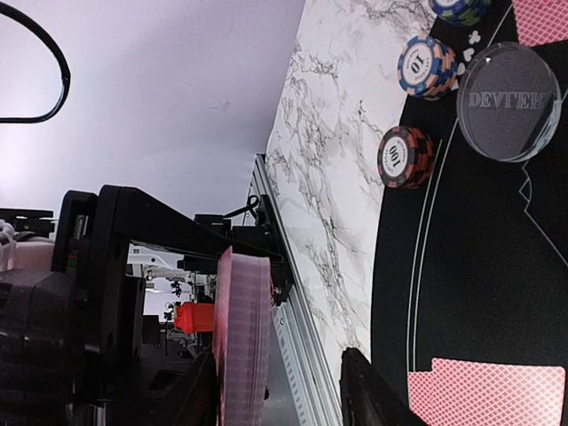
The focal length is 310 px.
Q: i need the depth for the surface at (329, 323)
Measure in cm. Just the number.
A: 29.5
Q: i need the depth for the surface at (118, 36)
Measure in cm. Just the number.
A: 40.8
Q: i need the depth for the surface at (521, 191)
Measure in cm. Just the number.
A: 11.2
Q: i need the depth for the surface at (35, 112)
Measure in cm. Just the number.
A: 45.2
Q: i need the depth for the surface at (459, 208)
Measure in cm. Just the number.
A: 15.1
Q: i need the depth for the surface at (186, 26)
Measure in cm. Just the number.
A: 42.7
